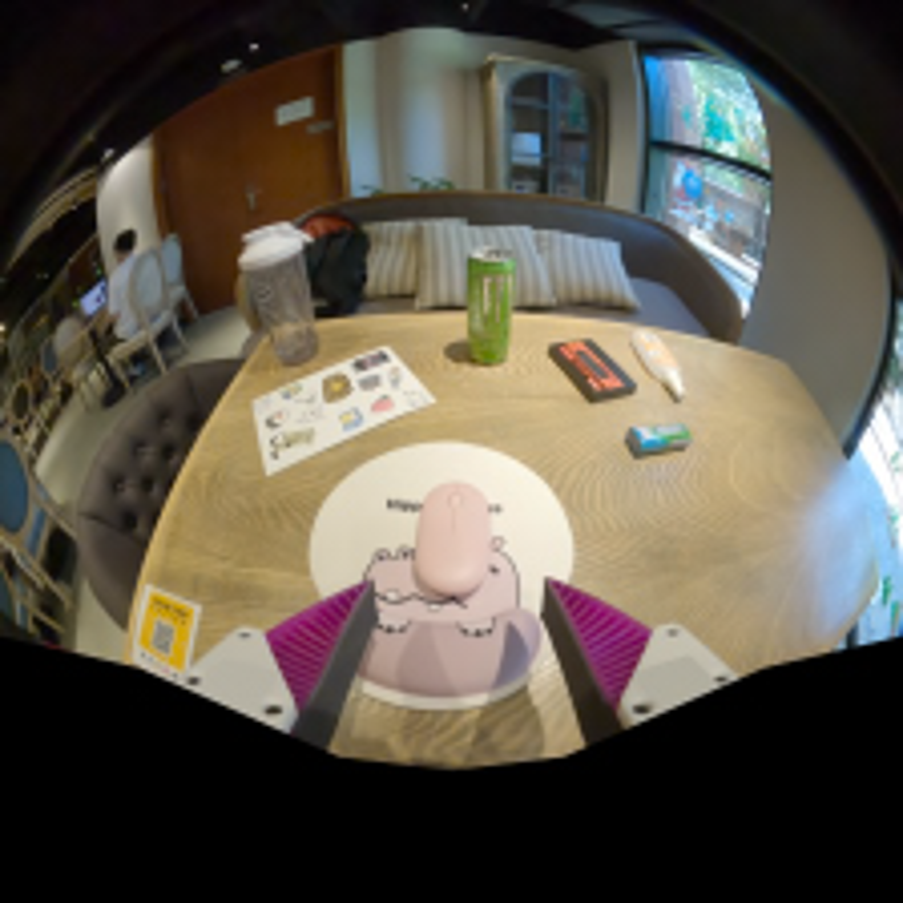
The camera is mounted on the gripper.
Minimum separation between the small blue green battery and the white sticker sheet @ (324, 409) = 9 inches
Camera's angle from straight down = 41 deg
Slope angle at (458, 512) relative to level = 12 deg
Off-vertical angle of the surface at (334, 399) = 89 deg
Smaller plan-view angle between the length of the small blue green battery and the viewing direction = 90 deg
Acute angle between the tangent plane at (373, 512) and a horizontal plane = 1 deg
